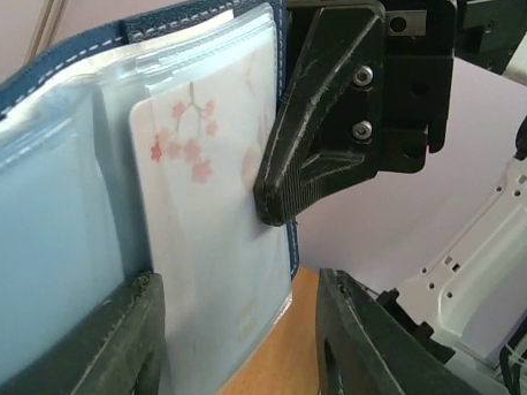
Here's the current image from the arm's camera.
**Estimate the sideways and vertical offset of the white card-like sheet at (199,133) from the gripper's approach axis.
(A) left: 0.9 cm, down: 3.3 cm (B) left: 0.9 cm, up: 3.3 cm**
B

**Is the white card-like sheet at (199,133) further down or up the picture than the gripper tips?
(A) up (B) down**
A

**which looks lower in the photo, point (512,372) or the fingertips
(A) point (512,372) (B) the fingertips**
A

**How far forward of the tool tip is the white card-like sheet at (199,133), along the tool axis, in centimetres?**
1.2 cm

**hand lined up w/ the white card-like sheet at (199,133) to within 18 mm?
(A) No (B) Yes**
A

